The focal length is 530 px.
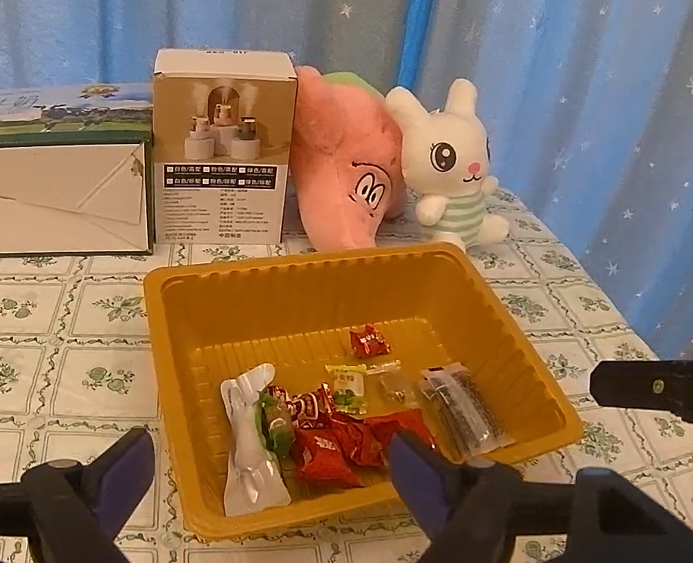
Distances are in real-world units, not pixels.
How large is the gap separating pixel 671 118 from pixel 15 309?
96.2cm

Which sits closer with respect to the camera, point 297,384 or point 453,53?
point 297,384

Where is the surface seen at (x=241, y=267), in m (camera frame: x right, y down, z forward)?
(-0.080, -0.011, 0.402)

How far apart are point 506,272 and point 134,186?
1.355 ft

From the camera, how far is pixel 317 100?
50.4 centimetres

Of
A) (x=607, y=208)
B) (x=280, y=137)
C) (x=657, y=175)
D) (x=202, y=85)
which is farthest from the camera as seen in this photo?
(x=607, y=208)

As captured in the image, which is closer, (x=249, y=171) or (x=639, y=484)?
(x=639, y=484)

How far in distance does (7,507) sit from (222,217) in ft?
1.567

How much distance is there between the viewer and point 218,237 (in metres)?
0.546

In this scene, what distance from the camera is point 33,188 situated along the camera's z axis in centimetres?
43.8

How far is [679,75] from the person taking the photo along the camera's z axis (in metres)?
0.707

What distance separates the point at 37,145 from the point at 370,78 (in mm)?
436

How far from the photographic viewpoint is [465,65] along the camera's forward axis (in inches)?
26.96

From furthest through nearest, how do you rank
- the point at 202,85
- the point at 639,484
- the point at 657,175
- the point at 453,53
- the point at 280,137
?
the point at 657,175, the point at 453,53, the point at 280,137, the point at 202,85, the point at 639,484

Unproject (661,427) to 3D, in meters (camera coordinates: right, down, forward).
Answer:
(0.314, 0.135, 0.442)

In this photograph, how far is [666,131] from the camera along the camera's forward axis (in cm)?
76.2

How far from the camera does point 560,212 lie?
0.890 metres

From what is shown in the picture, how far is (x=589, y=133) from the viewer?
31.36 inches

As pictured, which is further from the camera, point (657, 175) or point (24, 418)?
point (657, 175)

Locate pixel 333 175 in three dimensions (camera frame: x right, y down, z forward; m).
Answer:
(-0.012, -0.110, 0.544)

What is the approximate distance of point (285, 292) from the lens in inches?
16.69

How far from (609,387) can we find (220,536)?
19.6 cm

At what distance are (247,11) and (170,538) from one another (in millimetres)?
678
